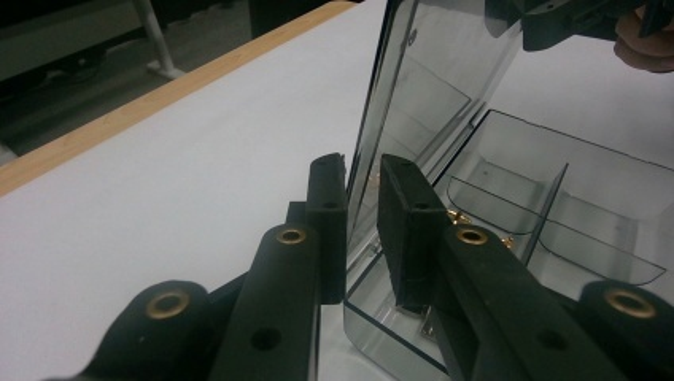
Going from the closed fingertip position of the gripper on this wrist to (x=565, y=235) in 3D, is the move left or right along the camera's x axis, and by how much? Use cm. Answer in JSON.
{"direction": "right", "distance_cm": 13.4}

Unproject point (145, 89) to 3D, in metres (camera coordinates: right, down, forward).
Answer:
(-0.896, -0.473, 1.603)

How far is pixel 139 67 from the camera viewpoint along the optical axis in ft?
5.764

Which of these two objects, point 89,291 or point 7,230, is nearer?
point 89,291

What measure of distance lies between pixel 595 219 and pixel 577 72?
23.3 cm

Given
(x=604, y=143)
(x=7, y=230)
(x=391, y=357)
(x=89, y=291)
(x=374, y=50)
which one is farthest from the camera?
(x=374, y=50)

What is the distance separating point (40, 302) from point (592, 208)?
35.2cm

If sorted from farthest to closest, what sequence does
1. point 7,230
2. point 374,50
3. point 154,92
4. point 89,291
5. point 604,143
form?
point 374,50 → point 154,92 → point 604,143 → point 7,230 → point 89,291

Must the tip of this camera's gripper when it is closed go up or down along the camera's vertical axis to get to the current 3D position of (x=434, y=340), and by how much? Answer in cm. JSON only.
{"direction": "down", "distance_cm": 7.5}

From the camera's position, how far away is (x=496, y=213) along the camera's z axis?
0.225 m

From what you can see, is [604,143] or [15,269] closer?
[15,269]

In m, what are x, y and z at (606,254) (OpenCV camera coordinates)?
(0.160, 0.038, 0.203)

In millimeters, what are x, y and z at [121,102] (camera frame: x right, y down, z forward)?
(-968, -397, 1538)

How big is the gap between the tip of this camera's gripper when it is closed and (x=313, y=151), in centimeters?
17.8

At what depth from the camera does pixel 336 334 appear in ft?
0.596

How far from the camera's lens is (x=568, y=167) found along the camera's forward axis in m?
0.236

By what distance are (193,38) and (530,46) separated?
206.1cm

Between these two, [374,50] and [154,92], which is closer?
[154,92]

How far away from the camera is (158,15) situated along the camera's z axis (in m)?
1.753

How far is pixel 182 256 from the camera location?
21.5cm

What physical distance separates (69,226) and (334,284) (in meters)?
0.234

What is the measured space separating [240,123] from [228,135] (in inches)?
0.81

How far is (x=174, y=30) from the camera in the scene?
193.5 centimetres

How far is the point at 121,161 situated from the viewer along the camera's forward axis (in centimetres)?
27.5

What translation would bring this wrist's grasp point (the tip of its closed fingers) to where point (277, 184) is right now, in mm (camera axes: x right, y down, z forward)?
(-54, -6, 146)

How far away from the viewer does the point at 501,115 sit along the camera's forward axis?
24.2 cm

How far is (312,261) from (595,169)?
0.238m
